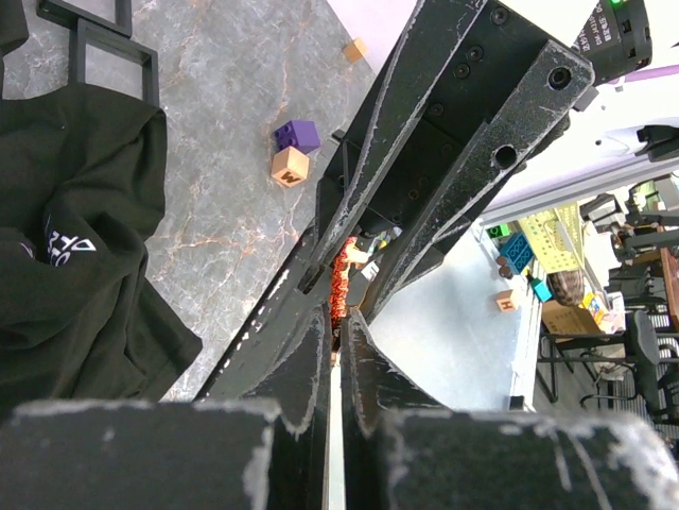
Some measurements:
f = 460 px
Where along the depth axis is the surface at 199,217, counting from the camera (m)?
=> 0.439 m
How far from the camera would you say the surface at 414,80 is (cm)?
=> 16.5 cm
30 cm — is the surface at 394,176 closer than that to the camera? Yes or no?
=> yes
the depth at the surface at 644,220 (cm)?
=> 126.5 cm
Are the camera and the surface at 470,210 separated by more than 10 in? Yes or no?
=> no
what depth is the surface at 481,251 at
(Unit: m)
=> 0.889 m
